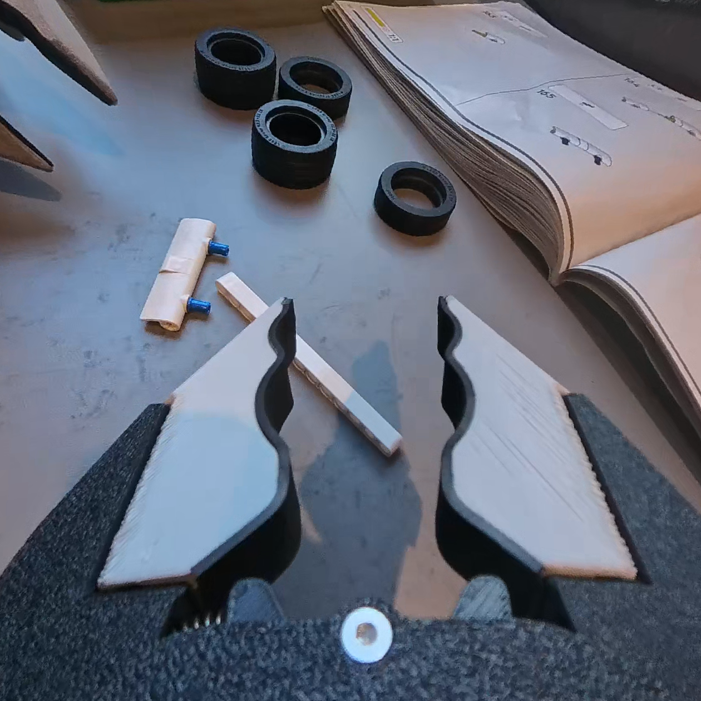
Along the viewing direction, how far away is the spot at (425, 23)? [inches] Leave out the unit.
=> 13.0
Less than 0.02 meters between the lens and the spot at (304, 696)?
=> No
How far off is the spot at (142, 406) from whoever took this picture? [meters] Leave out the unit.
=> 0.168
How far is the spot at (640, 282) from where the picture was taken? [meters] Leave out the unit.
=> 0.208
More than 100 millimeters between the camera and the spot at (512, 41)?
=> Yes
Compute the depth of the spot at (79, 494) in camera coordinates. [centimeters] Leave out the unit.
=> 7.5
